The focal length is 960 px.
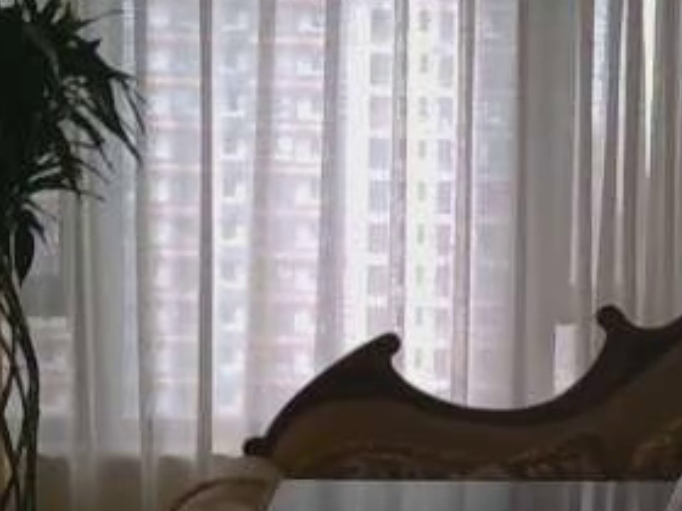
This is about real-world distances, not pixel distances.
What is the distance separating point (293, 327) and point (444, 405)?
2.393ft

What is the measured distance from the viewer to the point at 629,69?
2.89 meters

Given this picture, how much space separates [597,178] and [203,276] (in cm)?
121.5

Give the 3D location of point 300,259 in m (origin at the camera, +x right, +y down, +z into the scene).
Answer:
(-0.113, 0.016, 2.888)

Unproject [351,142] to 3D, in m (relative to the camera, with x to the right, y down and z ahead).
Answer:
(0.039, -0.329, 2.893)

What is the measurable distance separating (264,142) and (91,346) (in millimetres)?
789

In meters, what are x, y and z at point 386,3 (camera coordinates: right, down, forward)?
(0.140, -0.734, 2.899)

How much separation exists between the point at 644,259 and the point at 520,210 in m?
0.42

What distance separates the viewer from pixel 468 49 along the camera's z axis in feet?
9.49

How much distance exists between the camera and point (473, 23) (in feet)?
9.49

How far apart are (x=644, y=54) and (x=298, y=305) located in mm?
1291

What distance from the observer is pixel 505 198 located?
2882 mm

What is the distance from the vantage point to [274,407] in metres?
2.86

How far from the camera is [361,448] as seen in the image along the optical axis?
2099 mm

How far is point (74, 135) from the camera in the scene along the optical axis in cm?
281.5

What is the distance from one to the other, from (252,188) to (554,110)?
3.047 feet

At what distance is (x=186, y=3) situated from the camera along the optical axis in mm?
2913

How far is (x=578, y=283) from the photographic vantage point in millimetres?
2875
